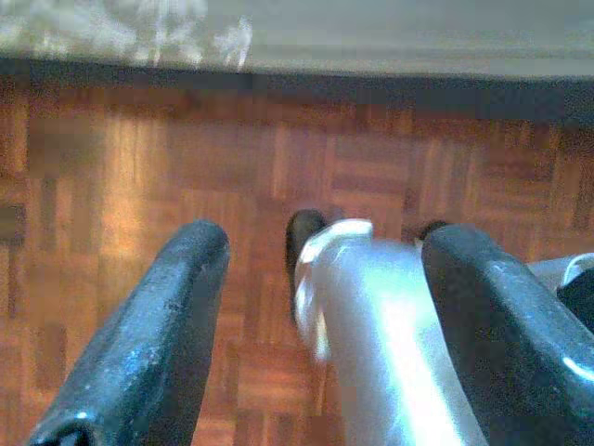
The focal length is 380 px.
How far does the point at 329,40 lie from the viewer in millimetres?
345

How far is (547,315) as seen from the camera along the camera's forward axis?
0.062 m

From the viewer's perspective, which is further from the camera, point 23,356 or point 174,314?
point 23,356

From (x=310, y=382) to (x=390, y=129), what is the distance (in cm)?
46.2

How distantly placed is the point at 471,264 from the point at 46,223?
0.729m

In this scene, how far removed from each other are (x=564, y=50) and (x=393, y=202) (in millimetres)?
339

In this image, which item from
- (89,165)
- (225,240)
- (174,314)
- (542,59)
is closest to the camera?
(174,314)

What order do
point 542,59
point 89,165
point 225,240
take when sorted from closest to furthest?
point 225,240 → point 542,59 → point 89,165

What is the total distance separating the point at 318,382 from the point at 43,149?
61.7 cm

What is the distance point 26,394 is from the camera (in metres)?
0.668

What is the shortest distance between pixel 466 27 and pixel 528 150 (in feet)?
1.366

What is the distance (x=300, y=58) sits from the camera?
37.7cm

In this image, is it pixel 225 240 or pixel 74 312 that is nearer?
pixel 225 240

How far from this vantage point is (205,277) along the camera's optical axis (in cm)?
7.8

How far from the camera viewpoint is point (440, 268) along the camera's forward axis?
93mm

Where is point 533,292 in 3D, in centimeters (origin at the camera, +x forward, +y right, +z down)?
(6.7, 4.2, 1.3)

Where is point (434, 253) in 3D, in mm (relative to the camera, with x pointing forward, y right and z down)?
(96, 35, 8)

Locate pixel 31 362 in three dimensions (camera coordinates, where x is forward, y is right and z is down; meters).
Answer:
(0.662, -0.475, 0.249)

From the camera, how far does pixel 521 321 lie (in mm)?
63

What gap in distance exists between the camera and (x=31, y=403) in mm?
671

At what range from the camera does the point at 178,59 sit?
1.255ft

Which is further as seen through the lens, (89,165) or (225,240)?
(89,165)

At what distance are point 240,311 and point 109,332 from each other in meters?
0.615
